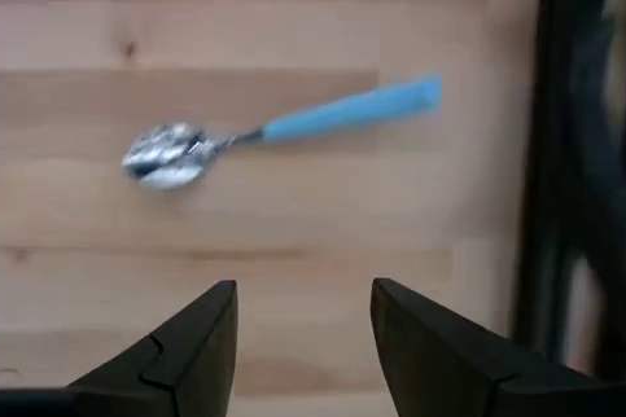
> Suppose a hand presses on the camera-view right side of the blue handle and shoves it sideways; will the blue handle go toward the gripper or away from the gripper?
Toward the gripper.
> A stop to keep the blue handle from being dragged toward the gripper should go on which side of the blue handle, left or right, in the camera's view?
Left.
